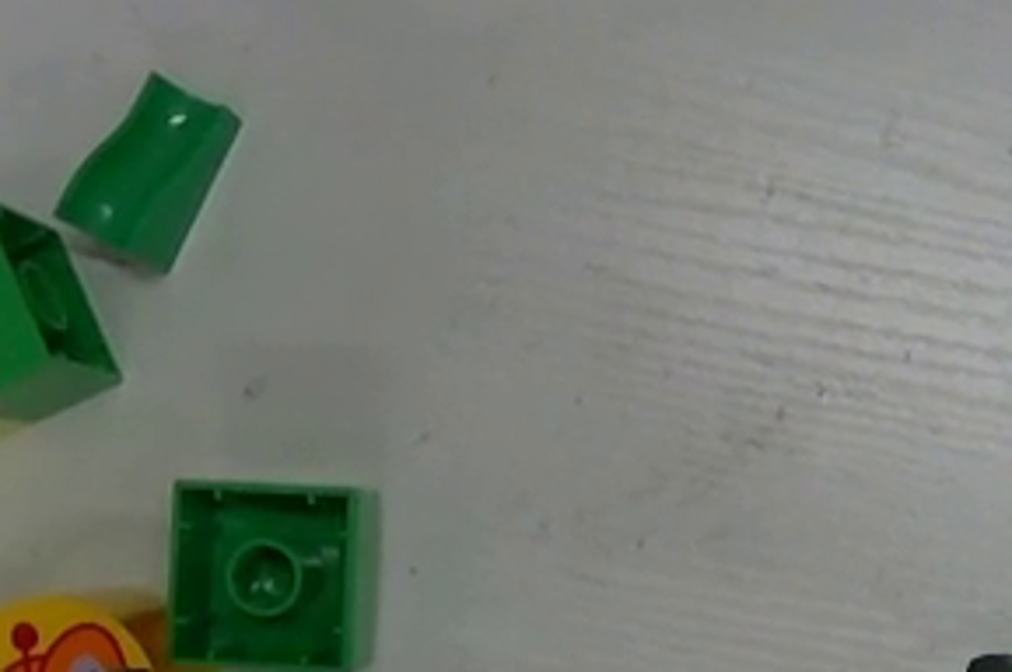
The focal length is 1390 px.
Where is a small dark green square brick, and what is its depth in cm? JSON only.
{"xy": [271, 589], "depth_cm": 24.1}
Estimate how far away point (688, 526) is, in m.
0.26
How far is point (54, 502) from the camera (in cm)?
25.9
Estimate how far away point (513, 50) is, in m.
0.26
